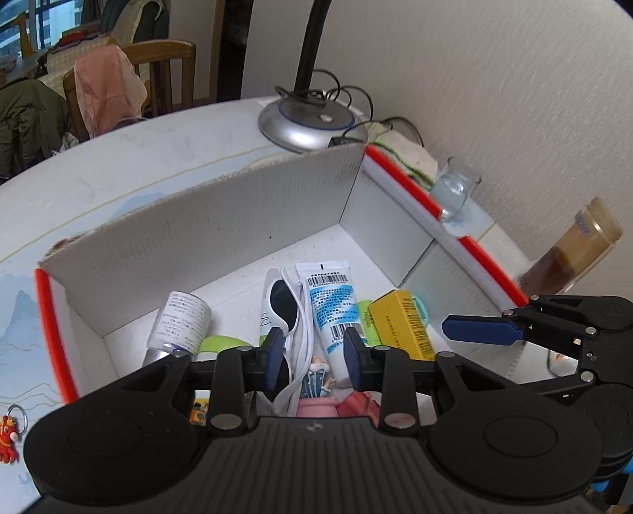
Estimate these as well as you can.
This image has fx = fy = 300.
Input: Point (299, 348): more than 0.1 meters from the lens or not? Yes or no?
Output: yes
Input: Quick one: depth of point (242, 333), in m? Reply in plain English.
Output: The z-distance from the camera to point (242, 333) is 0.244 meters.
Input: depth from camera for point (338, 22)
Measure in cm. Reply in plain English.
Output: The distance from the camera to point (338, 22) is 53.7 centimeters.
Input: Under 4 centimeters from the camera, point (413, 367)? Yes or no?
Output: no
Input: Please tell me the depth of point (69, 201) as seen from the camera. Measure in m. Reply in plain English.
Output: The distance between the lens and point (69, 201) is 0.281 meters.
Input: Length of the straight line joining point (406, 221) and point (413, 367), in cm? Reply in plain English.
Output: distance from point (406, 221) to point (413, 367) is roughly 19.0 centimeters
